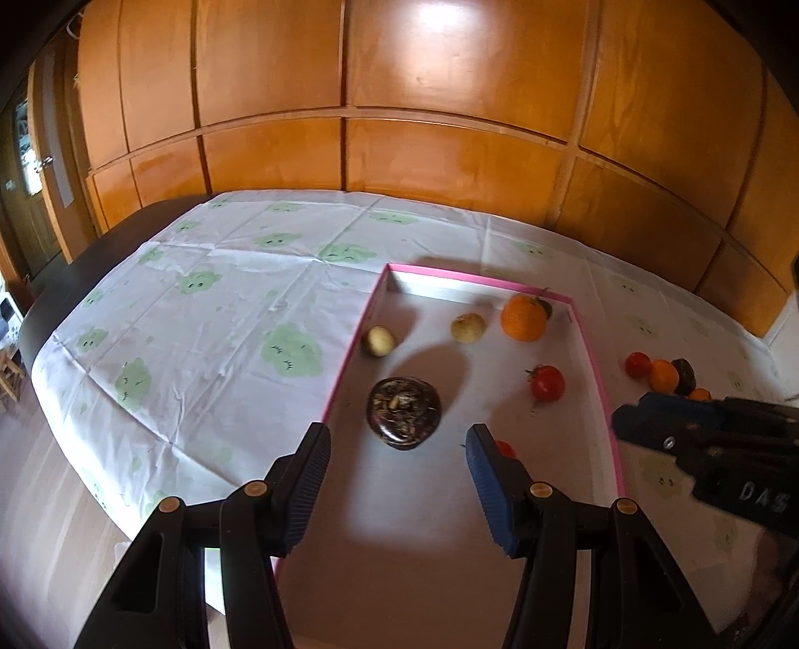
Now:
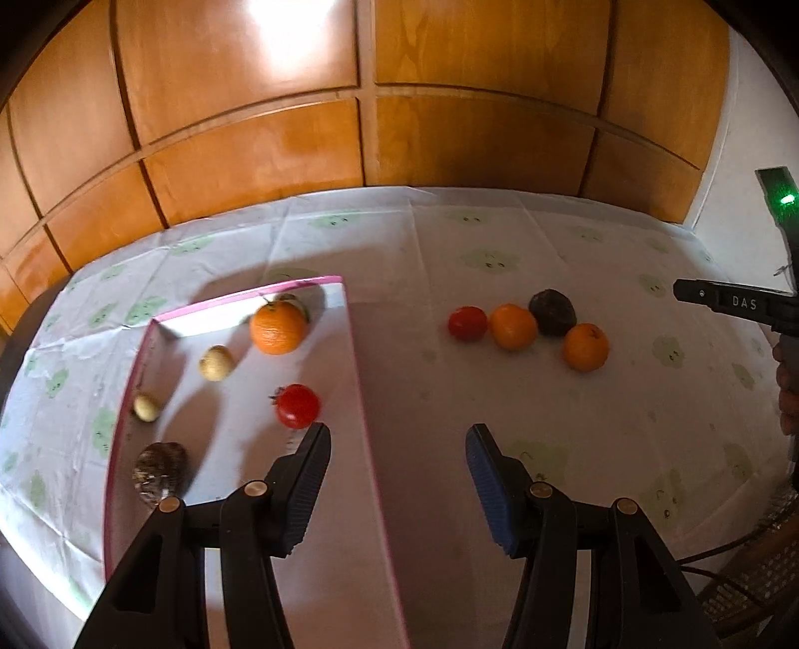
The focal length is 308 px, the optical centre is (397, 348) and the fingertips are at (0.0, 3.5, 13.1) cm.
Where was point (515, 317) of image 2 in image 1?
[666, 370]
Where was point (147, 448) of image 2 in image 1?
[394, 379]
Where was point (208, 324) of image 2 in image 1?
[439, 292]
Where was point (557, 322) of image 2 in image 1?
[685, 383]
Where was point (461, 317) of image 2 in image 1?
[636, 358]
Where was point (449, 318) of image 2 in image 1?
[628, 356]
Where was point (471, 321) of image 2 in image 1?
[641, 363]
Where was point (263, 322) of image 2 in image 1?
[521, 311]
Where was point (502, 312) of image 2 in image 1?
[658, 364]
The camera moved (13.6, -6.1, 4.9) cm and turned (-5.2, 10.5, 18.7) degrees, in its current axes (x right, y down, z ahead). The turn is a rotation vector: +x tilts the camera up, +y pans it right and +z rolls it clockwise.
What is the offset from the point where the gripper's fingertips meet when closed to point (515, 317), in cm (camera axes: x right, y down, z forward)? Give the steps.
Same point in image 1: (666, 370)
Lens distortion: too large to triangulate
Depth: about 22.0 cm
Right of the camera: about 8.9 cm
Down from the camera: about -2.3 cm
Offset = (right, down, depth) - fingertips = (8.9, -2.3, 22.0) - (0.0, 3.5, 13.1) = (8.9, -5.8, 8.9) cm
Between the fingers? no
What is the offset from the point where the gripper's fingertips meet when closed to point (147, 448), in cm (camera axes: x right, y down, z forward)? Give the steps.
Same point in image 1: (394, 379)
Lens distortion: too large to triangulate
Depth: about 14.7 cm
Right of the camera: about -16.9 cm
Down from the camera: about 6.7 cm
Offset = (right, down, depth) - fingertips = (-16.9, 6.7, 14.7) - (0.0, 3.5, 13.1) = (-16.9, 3.2, 1.6) cm
Between the fingers? no
